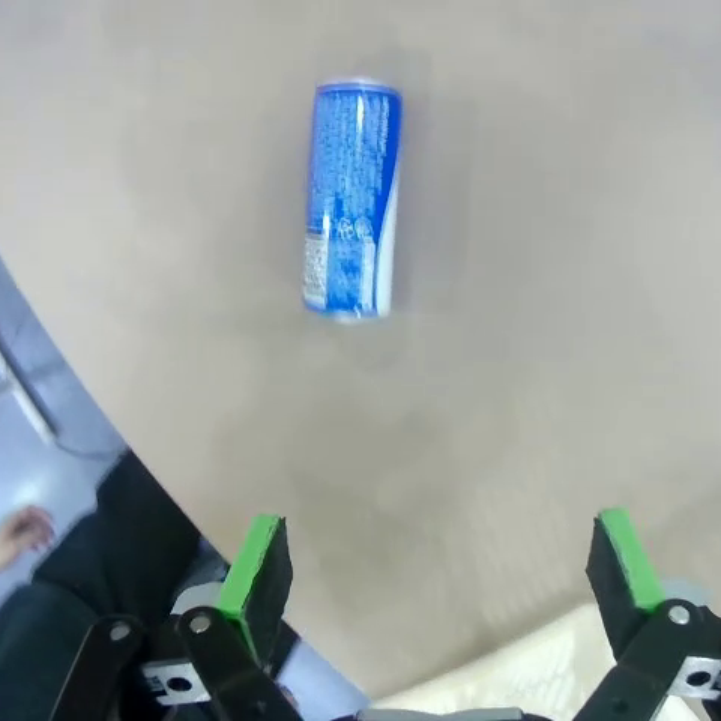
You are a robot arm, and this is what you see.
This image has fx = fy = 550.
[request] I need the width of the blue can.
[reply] Roughly 5.2 cm.
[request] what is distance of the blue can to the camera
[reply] Roughly 29.0 cm.
